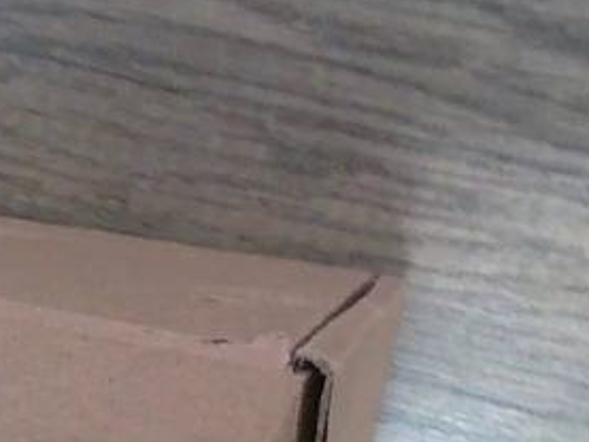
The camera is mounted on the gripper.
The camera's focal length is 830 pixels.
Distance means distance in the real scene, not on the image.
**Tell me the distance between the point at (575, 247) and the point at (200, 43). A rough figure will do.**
roughly 97 millimeters

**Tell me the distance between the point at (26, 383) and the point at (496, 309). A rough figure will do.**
roughly 127 millimeters

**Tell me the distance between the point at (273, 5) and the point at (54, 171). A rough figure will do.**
roughly 67 millimeters

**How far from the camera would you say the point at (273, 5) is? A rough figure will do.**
roughly 195 millimeters

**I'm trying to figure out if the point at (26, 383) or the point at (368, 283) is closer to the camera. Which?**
the point at (26, 383)

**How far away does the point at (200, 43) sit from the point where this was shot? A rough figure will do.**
roughly 198 millimeters

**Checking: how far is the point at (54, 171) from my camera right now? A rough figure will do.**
roughly 205 millimeters

